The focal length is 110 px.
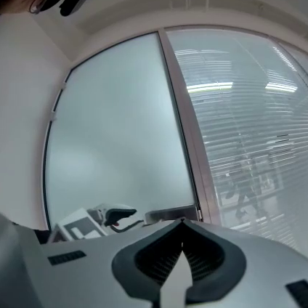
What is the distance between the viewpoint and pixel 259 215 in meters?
0.237

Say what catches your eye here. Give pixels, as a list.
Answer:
- glass wall (278, 123)

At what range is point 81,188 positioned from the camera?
0.483 meters

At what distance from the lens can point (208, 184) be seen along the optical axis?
306 millimetres

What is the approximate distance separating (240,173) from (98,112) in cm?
71.1

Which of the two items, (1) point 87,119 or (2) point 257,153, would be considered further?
(1) point 87,119

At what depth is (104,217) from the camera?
21.7cm

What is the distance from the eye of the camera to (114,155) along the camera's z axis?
466mm

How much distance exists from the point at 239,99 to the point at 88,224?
624mm

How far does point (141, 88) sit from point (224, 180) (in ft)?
1.839

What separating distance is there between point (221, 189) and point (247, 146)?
19.6 cm

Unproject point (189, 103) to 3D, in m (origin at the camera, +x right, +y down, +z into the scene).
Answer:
(0.132, -0.205, 0.407)

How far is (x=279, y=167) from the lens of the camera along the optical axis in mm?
249

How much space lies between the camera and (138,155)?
17.05 inches

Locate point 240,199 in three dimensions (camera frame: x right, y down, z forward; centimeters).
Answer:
(29.0, 15.4, 27.8)

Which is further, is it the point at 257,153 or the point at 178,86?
the point at 178,86

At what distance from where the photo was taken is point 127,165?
17.18 inches
